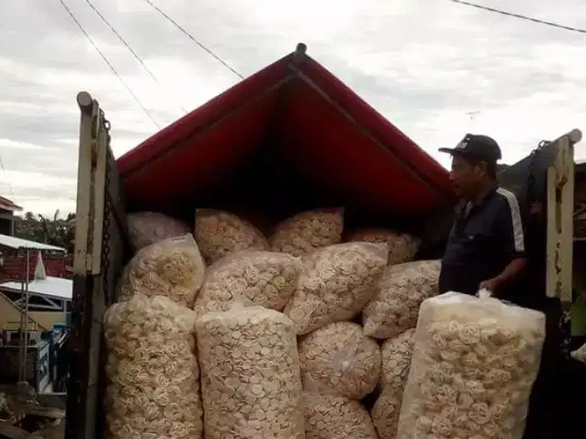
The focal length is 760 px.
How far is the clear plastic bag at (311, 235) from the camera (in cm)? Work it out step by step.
Endpoints: (270, 247), (343, 218)
Real span ≈ 30.9 cm
Span in pixels = √((343 - 270)² + (247 - 218)²) = 79 px
Distance = focal length · real span / span in pixels = 760 · 30.9 / 79 = 297.3 cm
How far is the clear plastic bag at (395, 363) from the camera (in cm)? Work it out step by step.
Endpoints: (409, 328), (402, 390)
Real span ≈ 20.6 cm
Span in pixels = √((409 - 402)² + (390 - 328)²) = 62 px
Distance = focal length · real span / span in pixels = 760 · 20.6 / 62 = 252.5 cm
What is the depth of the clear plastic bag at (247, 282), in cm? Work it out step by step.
Endpoints: (202, 284), (298, 279)
Real span ≈ 32.9 cm
Span in pixels = √((298 - 202)² + (284 - 279)²) = 96 px
Distance = focal length · real span / span in pixels = 760 · 32.9 / 96 = 260.5 cm
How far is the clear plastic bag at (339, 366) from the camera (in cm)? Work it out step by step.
Endpoints: (299, 361), (381, 361)
Real span ≈ 27.2 cm
Span in pixels = 381 - 299 = 82 px
Distance = focal length · real span / span in pixels = 760 · 27.2 / 82 = 252.1 cm
